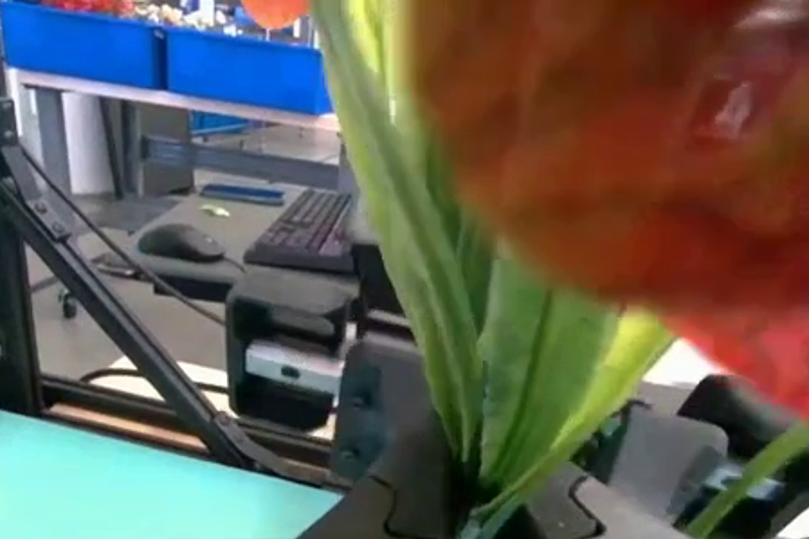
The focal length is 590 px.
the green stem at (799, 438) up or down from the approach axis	Down.
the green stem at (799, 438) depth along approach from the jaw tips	0.043 m.
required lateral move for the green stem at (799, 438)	Right.
